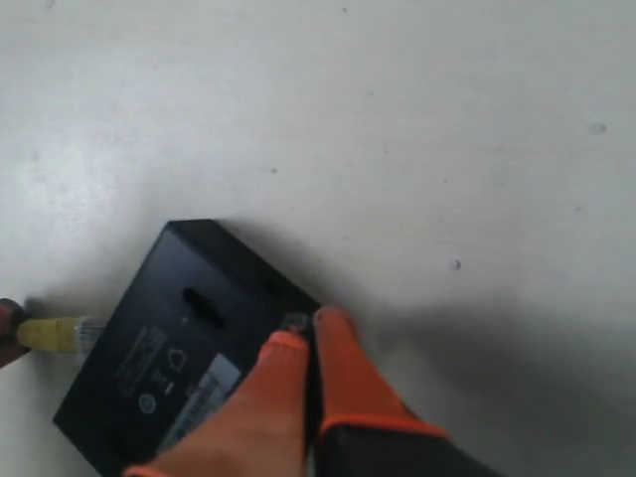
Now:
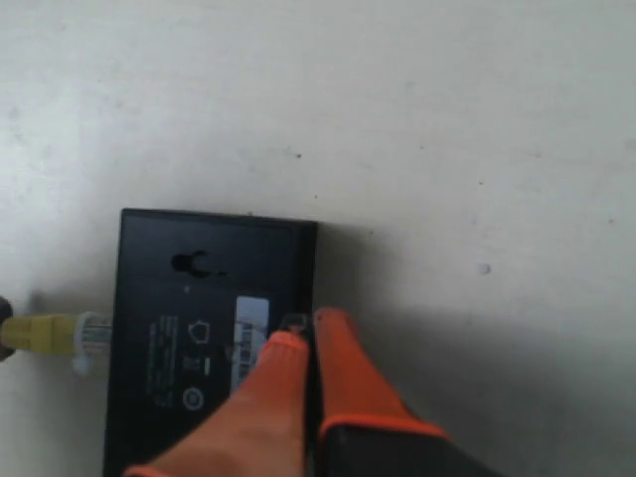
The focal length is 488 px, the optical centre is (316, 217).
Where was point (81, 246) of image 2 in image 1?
[96, 271]
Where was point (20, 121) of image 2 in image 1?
[39, 163]
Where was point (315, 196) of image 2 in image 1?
[291, 207]
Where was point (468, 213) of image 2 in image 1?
[433, 212]
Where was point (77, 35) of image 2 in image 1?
[79, 81]
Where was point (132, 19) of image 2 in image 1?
[123, 62]
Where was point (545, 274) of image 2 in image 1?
[512, 267]
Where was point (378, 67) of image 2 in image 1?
[337, 80]
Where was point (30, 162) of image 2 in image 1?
[49, 198]
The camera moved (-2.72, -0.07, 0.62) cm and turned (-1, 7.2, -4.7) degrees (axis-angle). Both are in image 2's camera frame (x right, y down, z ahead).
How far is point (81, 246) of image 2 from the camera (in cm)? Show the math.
Same point in image 1: (96, 271)
Lens distortion: small
Corrected for the turn = (96, 271) rotated by (1, -7.2, 4.7) degrees = (14, 244)
Parallax in x = 14 - 81 = -67 px
Pixels from centre = 14 - 316 = -302 px
Depth = (focal length * move right - pixels from centre * move ahead) / parallax = (488 * (-2.72) - (-302) * 0.62) / (-67) = (-1327.36 - (-187.24)) / (-67) = -1140.12 / (-67) = 17.0 cm
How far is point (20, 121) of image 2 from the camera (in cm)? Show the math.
Same point in image 1: (39, 163)
Lens distortion: small
Corrected for the turn = (39, 163) rotated by (1, -7.2, 4.7) degrees = (-43, 122)
Parallax in x = -43 - 20 = -63 px
Pixels from centre = -43 - 316 = -359 px
Depth = (focal length * move right - pixels from centre * move ahead) / parallax = (488 * (-2.72) - (-359) * 0.62) / (-63) = (-1327.36 - (-222.58)) / (-63) = -1104.78 / (-63) = 17.5 cm
